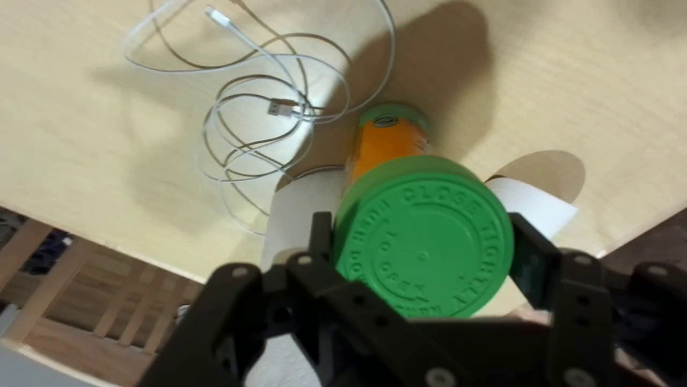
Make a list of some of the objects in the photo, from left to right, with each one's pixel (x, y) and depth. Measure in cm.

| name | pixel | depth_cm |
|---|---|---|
| white USB cable | [300, 108] | 42.3 |
| white paper roll | [547, 213] | 44.8 |

